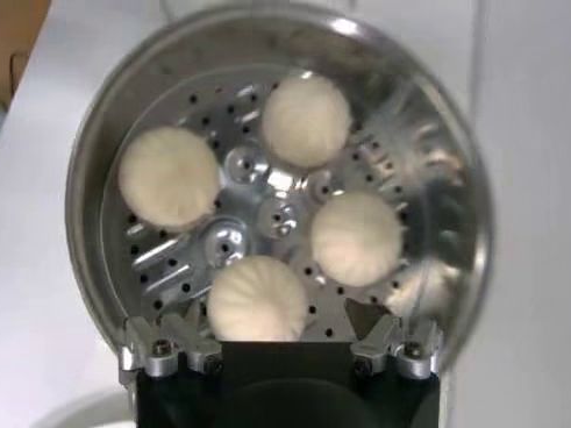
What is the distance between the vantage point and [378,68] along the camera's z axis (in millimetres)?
322

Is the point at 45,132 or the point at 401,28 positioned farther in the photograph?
the point at 401,28

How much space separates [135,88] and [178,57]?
0.04 m

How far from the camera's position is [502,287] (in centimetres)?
52.6

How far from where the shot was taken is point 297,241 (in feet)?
1.07

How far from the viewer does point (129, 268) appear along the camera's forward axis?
28.5cm

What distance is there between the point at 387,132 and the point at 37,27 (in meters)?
1.31

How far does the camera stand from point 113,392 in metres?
0.39

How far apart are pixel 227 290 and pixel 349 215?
0.11 metres

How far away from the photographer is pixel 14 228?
40.4 cm

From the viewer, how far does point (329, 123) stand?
1.054 ft

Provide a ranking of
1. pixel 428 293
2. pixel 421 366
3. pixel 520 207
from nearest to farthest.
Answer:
pixel 421 366 → pixel 428 293 → pixel 520 207

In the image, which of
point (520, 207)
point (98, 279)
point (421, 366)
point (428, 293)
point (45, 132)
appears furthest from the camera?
point (520, 207)

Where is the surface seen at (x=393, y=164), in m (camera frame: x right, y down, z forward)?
(0.094, -0.043, 0.347)

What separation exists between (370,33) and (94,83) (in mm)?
342

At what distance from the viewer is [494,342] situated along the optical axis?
504mm

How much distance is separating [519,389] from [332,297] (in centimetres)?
34.2

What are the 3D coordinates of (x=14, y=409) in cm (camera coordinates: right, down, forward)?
(-27.5, 19.9, 36.6)

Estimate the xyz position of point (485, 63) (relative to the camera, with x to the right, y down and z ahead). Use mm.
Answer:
(304, -230, 613)

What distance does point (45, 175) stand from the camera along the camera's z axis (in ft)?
1.40

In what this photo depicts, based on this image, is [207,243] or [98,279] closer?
[98,279]

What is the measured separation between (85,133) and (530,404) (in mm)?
584

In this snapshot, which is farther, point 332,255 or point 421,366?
point 332,255
